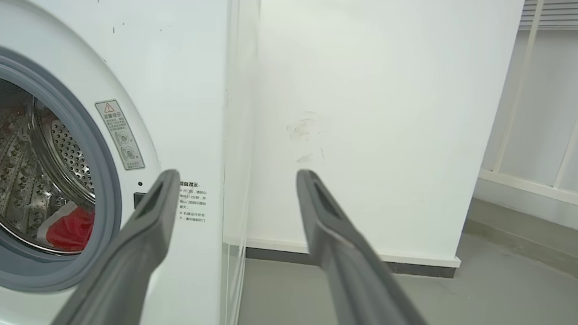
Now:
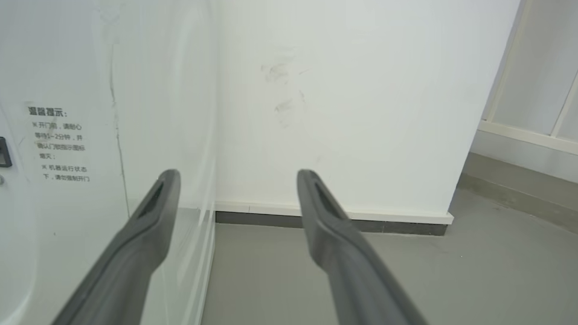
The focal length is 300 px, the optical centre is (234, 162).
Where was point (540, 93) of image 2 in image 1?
[540, 148]
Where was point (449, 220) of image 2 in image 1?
[457, 264]
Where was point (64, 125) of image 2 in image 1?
[197, 191]
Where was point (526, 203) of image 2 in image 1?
[532, 249]
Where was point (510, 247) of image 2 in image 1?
[515, 290]
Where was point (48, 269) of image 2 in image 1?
[166, 275]
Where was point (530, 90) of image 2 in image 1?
[531, 144]
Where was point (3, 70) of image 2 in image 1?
[170, 162]
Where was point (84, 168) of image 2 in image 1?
[203, 214]
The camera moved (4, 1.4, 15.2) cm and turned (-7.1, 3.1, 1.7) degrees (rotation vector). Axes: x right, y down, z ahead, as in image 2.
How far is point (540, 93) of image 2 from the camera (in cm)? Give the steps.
Same point in image 1: (540, 148)
Lens distortion: too large to triangulate
Depth ≈ 106.6 cm
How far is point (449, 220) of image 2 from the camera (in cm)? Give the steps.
Same point in image 1: (457, 264)
Lens distortion: too large to triangulate
Depth ≈ 88.0 cm
